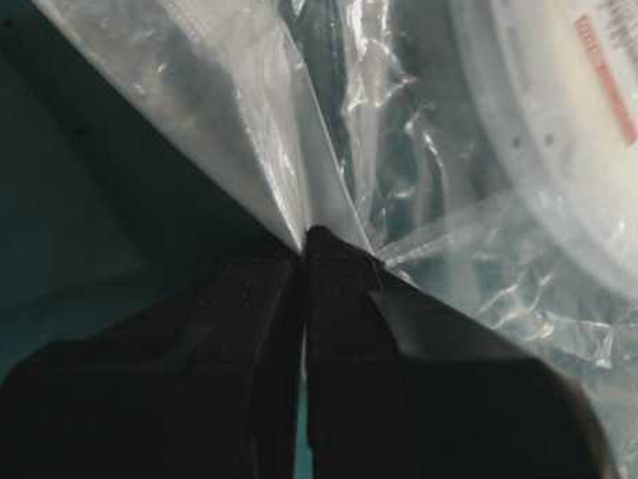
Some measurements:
depth of the spot at <634, 92>
Report lengths in centimetres. Round it.
19cm
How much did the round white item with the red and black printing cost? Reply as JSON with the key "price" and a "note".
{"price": null, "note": "The photo doesn't show what it cost."}
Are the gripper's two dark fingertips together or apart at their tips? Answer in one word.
Together
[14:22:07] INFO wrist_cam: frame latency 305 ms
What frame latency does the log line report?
The log line reports a frame latency of 305 ms.
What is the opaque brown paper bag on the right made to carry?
The bag isn't brown paper but clear plastic, and what it was made to carry can't be told from the photo.
